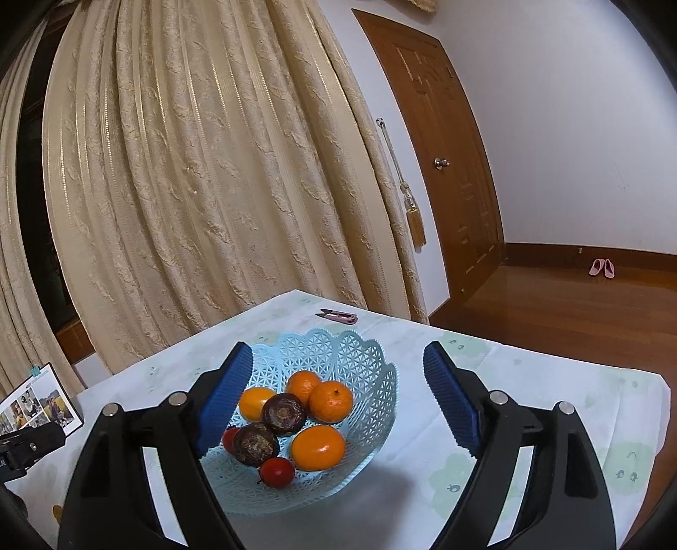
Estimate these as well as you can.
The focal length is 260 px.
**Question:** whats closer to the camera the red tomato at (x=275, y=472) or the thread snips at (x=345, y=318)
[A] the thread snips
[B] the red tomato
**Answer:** [B] the red tomato

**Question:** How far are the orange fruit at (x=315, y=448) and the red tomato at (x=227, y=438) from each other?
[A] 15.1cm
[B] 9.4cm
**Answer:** [B] 9.4cm

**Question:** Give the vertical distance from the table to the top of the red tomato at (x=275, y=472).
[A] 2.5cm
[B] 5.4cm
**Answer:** [A] 2.5cm

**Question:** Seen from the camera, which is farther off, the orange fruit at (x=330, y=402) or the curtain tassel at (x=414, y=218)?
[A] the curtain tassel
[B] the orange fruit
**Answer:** [A] the curtain tassel

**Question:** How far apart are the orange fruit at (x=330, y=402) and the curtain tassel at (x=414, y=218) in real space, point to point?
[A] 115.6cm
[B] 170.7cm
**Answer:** [A] 115.6cm

